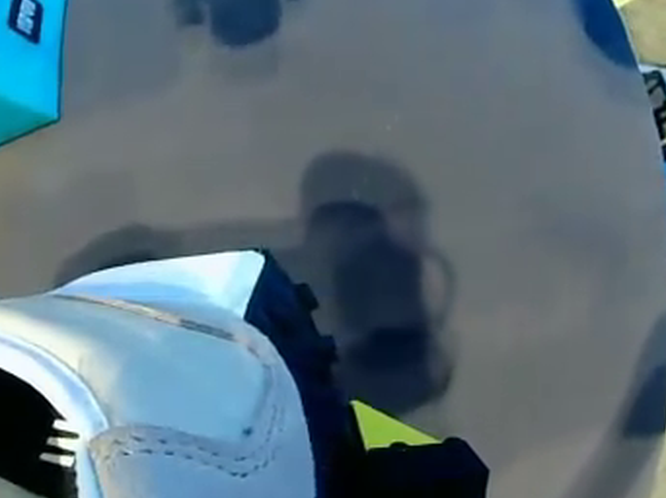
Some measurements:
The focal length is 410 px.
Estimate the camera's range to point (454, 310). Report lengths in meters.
It's roughly 0.35 m from the lens.

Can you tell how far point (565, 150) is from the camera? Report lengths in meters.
Its depth is about 0.35 m.

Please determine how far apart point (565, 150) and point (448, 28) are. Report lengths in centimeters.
Looks like 16 cm.

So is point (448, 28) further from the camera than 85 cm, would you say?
Nope.

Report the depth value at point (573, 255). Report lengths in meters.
About 0.35 m.

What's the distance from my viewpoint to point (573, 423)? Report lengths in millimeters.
Depth: 350 mm.

